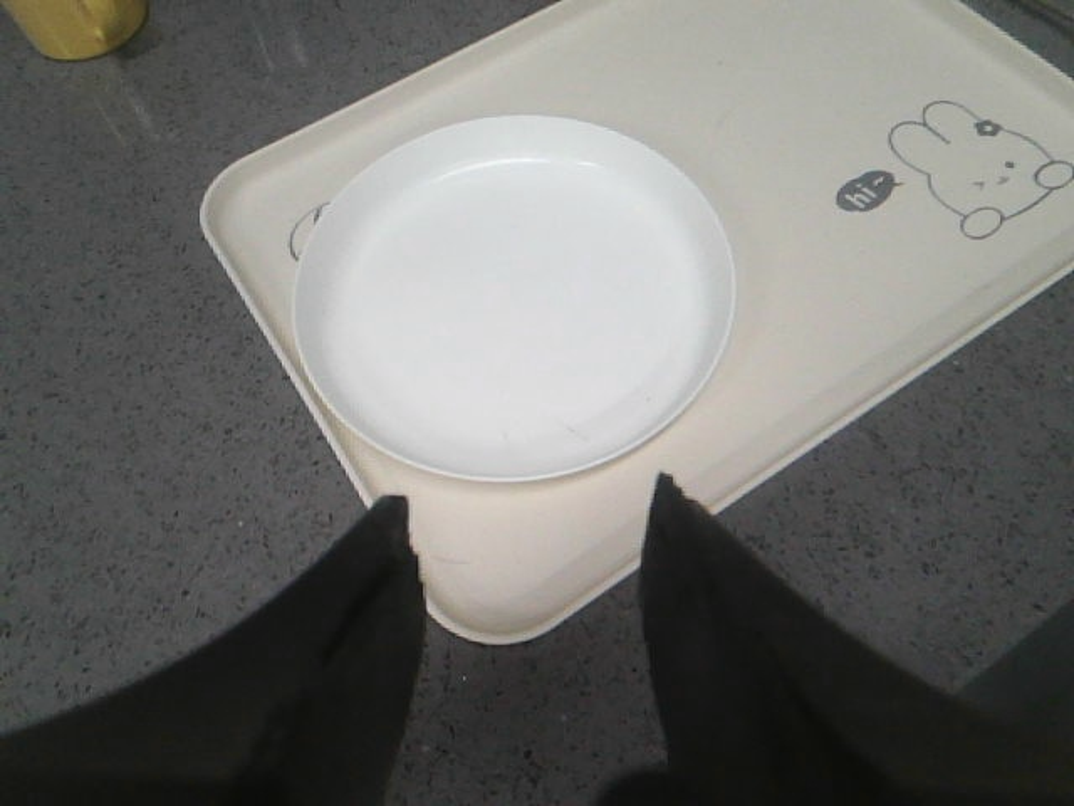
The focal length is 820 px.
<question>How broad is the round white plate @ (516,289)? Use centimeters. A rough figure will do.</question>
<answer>18 cm</answer>
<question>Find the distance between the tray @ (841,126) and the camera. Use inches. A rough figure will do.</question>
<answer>16 in</answer>
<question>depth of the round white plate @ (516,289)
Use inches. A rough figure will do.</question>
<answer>14 in</answer>
